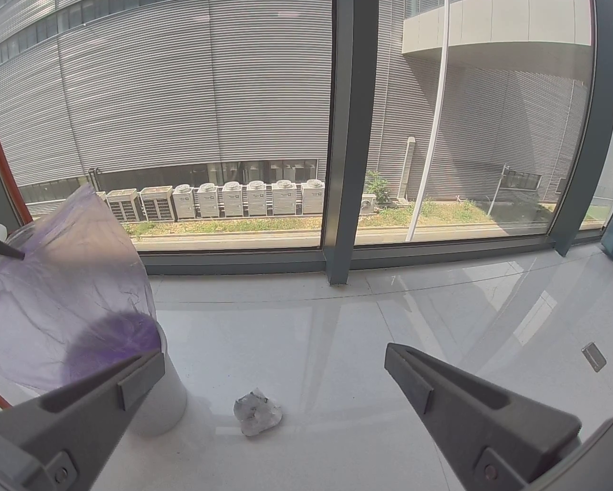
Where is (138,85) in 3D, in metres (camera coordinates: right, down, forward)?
(-0.508, -0.491, 0.559)

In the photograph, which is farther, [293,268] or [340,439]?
[293,268]

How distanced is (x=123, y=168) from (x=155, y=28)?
48.6 centimetres

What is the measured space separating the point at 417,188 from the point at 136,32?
111.1 centimetres

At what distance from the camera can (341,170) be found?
688 millimetres

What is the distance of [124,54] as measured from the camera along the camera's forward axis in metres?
0.491

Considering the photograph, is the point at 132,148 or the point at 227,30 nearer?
the point at 227,30

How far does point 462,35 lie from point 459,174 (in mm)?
527

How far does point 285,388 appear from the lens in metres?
0.577

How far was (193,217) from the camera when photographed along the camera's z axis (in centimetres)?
86.4

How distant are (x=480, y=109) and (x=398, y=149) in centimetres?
39.3

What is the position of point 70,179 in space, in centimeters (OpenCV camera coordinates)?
(-90.8, -24.8, 67.6)

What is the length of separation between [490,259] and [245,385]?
1.198 meters

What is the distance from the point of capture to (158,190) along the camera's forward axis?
780 millimetres

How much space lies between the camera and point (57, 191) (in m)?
0.686

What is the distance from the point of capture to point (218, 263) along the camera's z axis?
2.896ft

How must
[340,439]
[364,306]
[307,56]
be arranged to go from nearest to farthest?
[340,439], [307,56], [364,306]

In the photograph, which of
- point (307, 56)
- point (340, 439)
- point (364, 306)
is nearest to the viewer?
point (340, 439)

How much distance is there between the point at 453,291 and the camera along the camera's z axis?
89.3cm

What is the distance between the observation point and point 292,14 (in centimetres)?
52.9

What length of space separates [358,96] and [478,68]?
0.596 metres

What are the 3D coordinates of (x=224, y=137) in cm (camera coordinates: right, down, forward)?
(-25.8, -34.5, 71.5)

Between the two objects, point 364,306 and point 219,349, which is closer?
point 219,349
